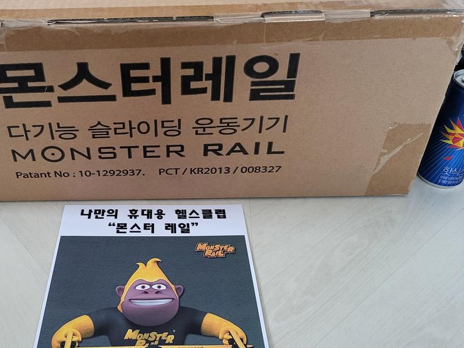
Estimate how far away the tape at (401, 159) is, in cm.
58.9
